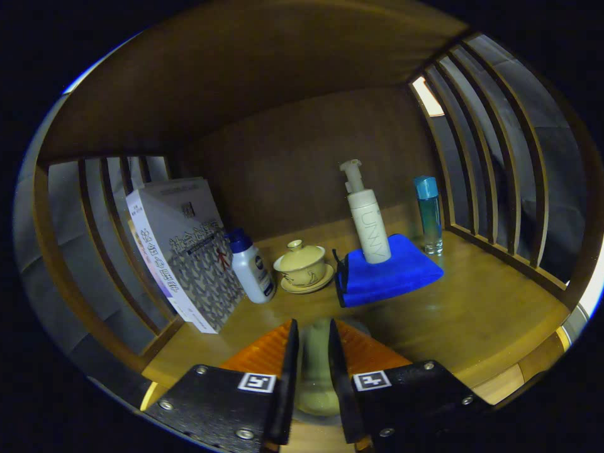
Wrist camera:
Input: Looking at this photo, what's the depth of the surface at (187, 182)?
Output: 28.7cm
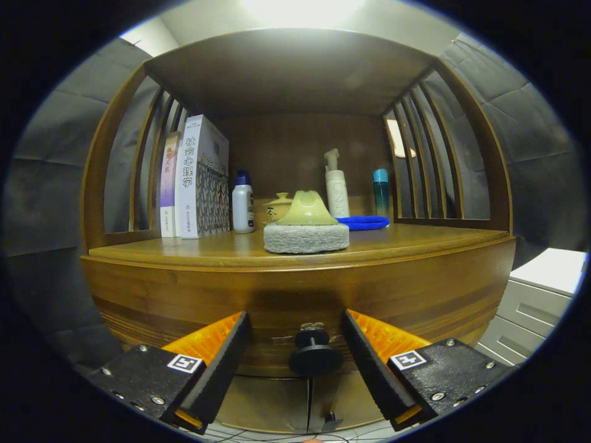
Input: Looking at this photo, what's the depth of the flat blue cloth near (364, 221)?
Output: 34.5cm
